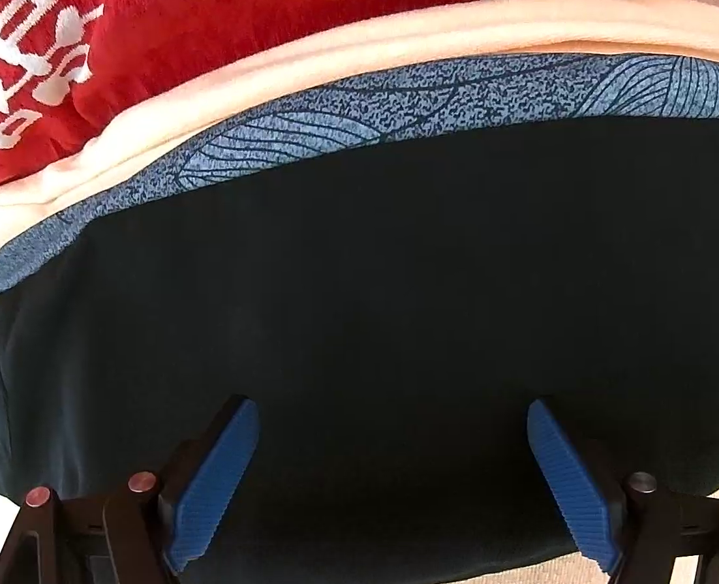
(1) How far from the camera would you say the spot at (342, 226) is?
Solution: 12.7 cm
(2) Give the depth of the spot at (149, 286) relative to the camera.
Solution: 14.3 cm
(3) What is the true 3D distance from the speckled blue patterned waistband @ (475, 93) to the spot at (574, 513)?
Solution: 12.9 cm
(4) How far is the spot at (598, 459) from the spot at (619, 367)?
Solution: 3.5 cm
